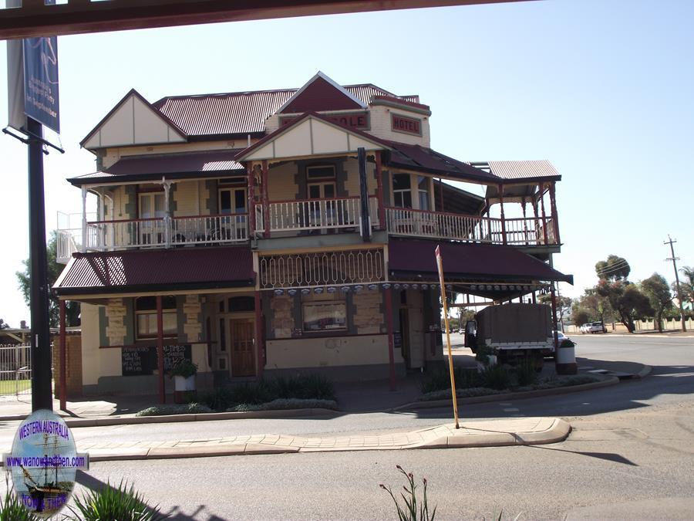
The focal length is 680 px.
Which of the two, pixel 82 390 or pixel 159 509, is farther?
pixel 82 390

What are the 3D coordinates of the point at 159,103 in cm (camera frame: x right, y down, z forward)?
(-707, -593, 2577)

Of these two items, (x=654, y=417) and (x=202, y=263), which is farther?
(x=202, y=263)

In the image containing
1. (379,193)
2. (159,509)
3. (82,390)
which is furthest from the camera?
(82,390)

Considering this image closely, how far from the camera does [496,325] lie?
20297 mm

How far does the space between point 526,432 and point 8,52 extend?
30.7 feet

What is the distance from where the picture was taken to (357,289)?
18016mm

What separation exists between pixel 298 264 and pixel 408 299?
4.17 metres

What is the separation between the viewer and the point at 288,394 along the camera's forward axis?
52.0 feet

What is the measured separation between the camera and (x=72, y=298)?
18.3m

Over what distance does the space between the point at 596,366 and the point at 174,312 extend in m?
13.4

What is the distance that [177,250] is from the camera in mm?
19844

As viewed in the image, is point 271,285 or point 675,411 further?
point 271,285

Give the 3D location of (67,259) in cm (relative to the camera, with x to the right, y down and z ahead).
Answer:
(-835, -2, 2044)

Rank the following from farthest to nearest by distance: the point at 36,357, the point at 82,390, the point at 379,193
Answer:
the point at 82,390
the point at 379,193
the point at 36,357

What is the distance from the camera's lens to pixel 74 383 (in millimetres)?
20828

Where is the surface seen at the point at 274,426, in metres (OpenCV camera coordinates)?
(-1.37, 3.15, 12.98)

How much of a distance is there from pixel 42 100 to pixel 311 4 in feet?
23.5

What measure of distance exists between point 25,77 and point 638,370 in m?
17.2

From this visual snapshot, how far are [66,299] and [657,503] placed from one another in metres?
15.6

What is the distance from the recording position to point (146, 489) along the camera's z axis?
26.2 ft

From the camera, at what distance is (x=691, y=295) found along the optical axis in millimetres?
73938

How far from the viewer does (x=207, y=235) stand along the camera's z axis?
20969 mm
